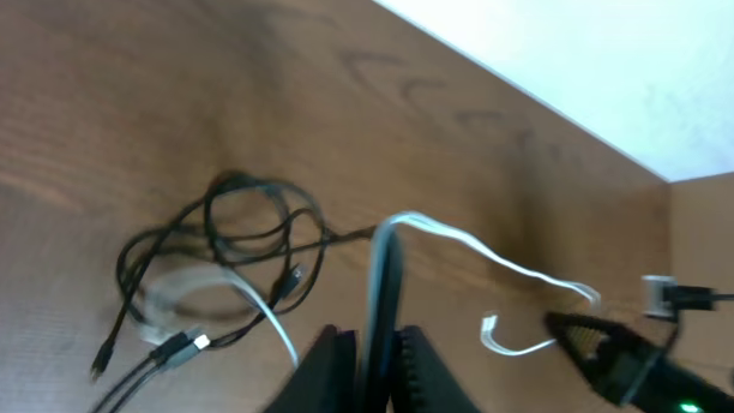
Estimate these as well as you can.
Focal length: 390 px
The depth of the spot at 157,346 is 34.1 centimeters.
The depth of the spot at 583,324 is 38.8 centimeters.
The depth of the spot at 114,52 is 35.3 centimeters.
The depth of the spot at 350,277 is 44.7 centimeters.
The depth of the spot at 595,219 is 73.4 centimeters.
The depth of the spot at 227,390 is 36.6 centimeters.
